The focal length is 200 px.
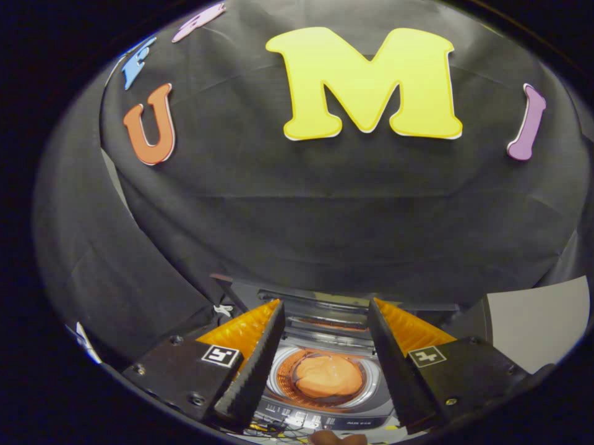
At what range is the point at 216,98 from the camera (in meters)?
0.345

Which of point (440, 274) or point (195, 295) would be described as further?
point (195, 295)

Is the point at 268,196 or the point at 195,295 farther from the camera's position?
the point at 195,295

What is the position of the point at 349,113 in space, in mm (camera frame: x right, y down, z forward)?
(89, -240, 316)

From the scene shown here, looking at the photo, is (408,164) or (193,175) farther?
(193,175)

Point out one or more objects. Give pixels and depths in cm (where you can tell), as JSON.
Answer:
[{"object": "square black-and-white coded marker", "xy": [220, 355], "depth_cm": 6.7}, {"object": "washing machine", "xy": [325, 377]}]

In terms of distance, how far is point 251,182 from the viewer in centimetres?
50.3

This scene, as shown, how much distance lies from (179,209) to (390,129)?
75.0 centimetres

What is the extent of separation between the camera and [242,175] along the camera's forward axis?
49.4cm

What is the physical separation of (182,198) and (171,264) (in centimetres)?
48.2

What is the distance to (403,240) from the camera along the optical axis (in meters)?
0.493

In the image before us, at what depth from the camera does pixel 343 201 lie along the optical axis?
471 mm

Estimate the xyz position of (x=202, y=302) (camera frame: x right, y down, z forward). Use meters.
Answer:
(-0.637, 0.576, 1.079)

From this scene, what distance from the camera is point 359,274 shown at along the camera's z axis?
0.632m

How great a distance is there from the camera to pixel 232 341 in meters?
0.088

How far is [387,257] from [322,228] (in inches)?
8.87

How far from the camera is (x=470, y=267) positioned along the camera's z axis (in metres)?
0.473

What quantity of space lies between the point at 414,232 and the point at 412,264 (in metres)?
0.148
